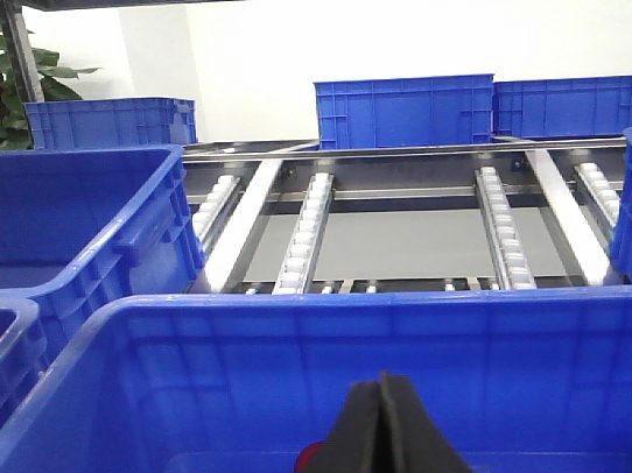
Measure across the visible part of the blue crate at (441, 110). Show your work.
Actual span ≈ 41.9 cm
Edges: (319, 116), (491, 108)
Span in pixels = sqrt((491 - 319)^2 + (116 - 108)^2) = 172 px
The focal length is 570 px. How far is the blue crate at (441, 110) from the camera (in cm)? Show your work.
Depth = focal length * actual span / span in pixels = 570 * 41.9 / 172 = 138.9 cm
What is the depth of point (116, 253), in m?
0.534
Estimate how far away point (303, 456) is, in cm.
46.5
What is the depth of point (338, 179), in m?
1.077
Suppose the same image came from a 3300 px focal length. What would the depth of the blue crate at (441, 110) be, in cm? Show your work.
Depth = focal length * actual span / span in pixels = 3300 * 41.9 / 172 = 803.9 cm
